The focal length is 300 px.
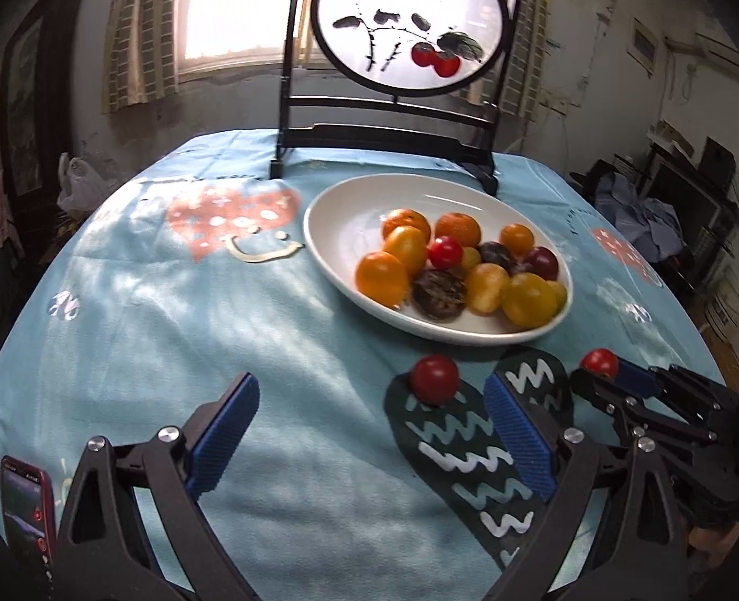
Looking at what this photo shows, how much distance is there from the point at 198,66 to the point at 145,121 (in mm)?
318

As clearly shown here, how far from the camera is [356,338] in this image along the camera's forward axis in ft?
0.652

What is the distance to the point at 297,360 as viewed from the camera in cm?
17.9

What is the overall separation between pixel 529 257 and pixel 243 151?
0.480m

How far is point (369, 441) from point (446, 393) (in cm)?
5.1

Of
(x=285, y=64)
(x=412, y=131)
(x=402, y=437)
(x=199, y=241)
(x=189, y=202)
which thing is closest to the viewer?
(x=402, y=437)

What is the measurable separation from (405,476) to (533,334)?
120 mm

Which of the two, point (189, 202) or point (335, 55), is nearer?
point (189, 202)

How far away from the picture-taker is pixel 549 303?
17.4 cm

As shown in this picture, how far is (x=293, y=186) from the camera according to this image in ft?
1.101

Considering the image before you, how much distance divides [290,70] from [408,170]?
0.820 ft

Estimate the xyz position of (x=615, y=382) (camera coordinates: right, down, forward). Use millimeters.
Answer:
(144, 50, 123)

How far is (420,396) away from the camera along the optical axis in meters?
0.165

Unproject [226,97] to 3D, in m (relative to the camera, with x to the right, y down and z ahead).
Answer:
(-0.520, -0.729, 0.784)

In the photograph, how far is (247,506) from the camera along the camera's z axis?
114 millimetres

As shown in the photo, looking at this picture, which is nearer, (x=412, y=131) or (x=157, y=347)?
(x=157, y=347)

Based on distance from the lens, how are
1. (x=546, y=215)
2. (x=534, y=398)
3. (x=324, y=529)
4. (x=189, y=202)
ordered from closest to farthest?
(x=324, y=529)
(x=534, y=398)
(x=189, y=202)
(x=546, y=215)

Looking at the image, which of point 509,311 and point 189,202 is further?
point 189,202

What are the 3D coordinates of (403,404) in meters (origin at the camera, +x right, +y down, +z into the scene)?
(0.020, 0.063, 0.170)

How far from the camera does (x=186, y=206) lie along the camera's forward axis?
0.274 meters

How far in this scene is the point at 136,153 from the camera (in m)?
0.816

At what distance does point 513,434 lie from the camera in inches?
3.35
